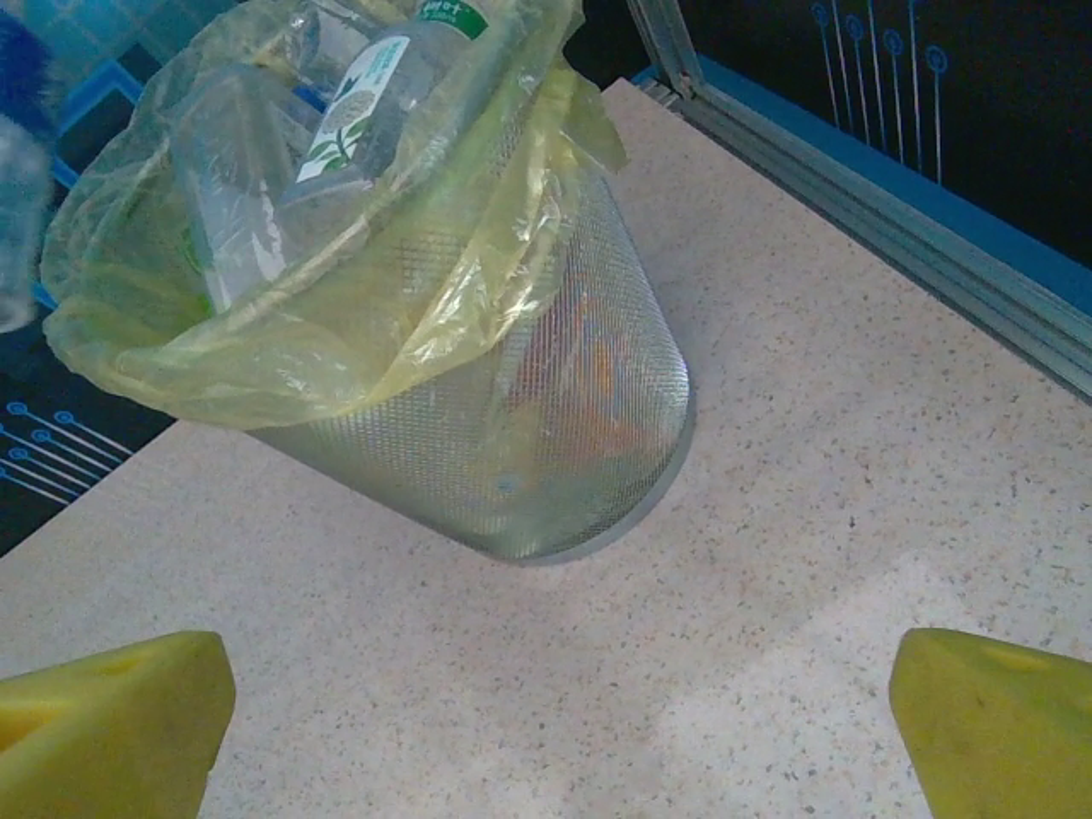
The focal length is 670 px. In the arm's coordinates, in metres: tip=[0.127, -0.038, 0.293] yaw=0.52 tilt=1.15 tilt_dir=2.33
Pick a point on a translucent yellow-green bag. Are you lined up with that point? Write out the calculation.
Translucent yellow-green bag: at (362, 323)
Spot straight below the gripper: below the picture
Offset right in the picture ≈ -0.092 m
Offset up in the picture ≈ 0.136 m
Picture right, in the arm's axes = (cos(yaw), sin(yaw)) = (cos(0.52), sin(0.52)) = (0.868, 0.497)
Picture up, in the arm's axes = (-sin(yaw), cos(yaw)) = (-0.497, 0.868)
Move = offset right · picture right + offset up · picture up = -0.092 · (0.868, 0.497) + 0.136 · (-0.497, 0.868) = (-0.147, 0.072) m
New position = tip + move = (0.127, -0.038) + (-0.147, 0.072) = (-0.020, 0.034) m
Distance to move = √((-0.147)² + 0.072²) = 0.164 m
Lined up (within 0.02 m)? 0.164 ≥ 0.02, so no
